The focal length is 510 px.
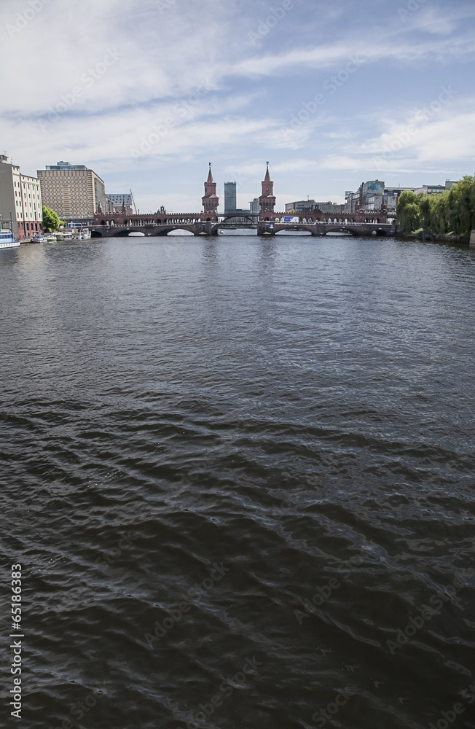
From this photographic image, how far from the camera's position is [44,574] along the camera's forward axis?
7.18 metres

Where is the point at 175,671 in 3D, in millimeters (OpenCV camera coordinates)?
(-693, 3456, 5750)

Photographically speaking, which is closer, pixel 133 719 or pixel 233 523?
pixel 133 719

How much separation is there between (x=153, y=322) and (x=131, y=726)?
1964 cm

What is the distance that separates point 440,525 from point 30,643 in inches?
241

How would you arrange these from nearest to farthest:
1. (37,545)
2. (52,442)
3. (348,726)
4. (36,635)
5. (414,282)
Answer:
(348,726) → (36,635) → (37,545) → (52,442) → (414,282)

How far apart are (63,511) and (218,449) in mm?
3334

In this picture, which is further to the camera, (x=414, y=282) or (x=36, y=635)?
(x=414, y=282)

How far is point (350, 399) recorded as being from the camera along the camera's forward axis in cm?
1338

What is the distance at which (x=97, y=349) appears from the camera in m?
18.7

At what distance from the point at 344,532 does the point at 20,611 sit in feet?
15.6

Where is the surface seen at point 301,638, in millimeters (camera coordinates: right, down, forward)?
(769, 3308, 6160)

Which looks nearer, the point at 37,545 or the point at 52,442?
the point at 37,545

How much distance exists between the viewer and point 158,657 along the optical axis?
5.95 m

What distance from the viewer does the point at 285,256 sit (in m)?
76.0

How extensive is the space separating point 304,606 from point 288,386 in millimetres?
8187

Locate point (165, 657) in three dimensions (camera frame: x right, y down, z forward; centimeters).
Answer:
(-84, 341, 593)

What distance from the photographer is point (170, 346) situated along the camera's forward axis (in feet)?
62.8

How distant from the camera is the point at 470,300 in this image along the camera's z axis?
30359 mm

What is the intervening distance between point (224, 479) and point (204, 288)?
1146 inches

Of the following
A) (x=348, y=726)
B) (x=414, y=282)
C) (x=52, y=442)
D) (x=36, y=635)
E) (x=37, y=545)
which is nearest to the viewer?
(x=348, y=726)

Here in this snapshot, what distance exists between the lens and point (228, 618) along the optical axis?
6.45 meters

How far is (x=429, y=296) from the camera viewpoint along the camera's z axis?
32344 mm
